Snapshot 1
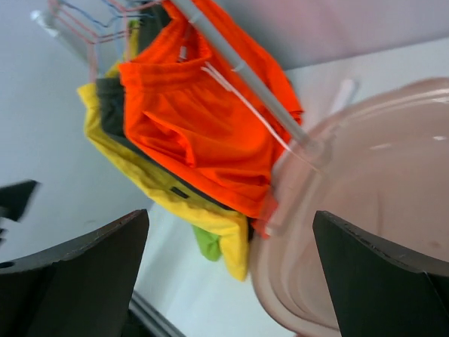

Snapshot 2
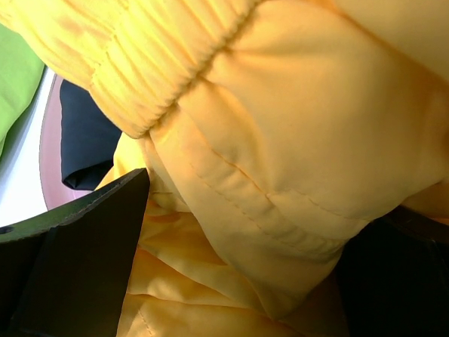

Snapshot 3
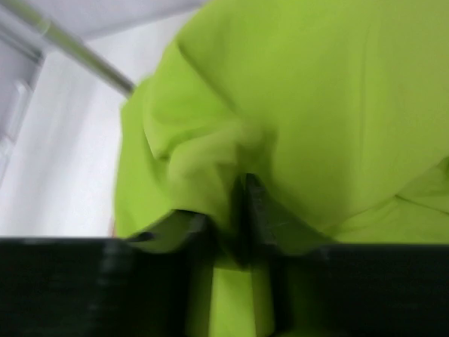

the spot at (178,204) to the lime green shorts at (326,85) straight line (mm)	131
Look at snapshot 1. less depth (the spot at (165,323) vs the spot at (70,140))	spot at (165,323)
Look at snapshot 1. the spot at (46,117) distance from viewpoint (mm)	754
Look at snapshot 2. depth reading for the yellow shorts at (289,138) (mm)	76
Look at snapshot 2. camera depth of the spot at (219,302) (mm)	110
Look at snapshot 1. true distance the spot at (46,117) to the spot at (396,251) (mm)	856
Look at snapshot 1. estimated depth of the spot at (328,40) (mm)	717
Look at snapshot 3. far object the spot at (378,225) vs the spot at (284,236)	spot at (378,225)
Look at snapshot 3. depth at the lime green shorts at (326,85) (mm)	189
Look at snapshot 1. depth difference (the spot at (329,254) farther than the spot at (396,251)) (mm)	58
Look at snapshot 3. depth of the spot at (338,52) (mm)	188
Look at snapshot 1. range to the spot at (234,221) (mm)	403
